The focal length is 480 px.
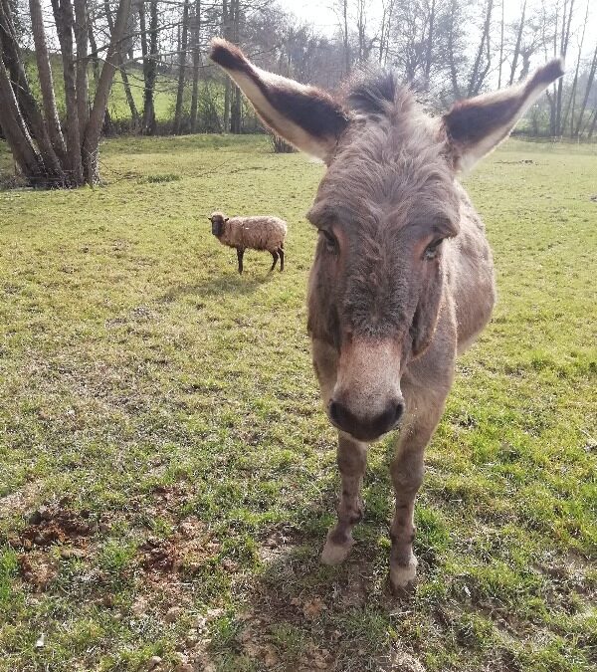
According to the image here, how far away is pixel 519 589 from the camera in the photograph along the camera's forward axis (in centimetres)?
312

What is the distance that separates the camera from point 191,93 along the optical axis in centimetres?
3709

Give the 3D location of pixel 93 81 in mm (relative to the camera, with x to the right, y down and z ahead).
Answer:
(-11682, -14483, 27250)

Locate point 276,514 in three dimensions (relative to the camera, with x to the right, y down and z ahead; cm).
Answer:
(-17, 137, 368)

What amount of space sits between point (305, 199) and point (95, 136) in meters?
7.78

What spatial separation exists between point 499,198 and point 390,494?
51.6 feet

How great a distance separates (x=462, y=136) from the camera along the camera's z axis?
2369 mm

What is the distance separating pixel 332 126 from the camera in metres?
2.34

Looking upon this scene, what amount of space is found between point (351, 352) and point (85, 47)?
18.6 meters

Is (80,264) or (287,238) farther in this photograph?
(287,238)

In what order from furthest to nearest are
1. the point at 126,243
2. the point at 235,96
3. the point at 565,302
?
the point at 235,96
the point at 126,243
the point at 565,302

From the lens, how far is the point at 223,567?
10.7 feet

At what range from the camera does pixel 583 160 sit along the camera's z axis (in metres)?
28.5

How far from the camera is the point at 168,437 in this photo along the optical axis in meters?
4.56

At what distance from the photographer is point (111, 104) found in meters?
33.3

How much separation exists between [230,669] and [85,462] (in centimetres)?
227

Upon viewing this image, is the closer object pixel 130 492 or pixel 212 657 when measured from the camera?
pixel 212 657

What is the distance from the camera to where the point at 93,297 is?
24.5 ft

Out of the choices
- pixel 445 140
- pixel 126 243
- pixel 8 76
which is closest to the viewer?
pixel 445 140

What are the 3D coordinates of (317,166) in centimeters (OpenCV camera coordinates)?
(104, -903, 2558)

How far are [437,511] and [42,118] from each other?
1781cm

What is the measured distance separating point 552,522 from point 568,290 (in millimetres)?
6149

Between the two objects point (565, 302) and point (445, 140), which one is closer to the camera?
point (445, 140)
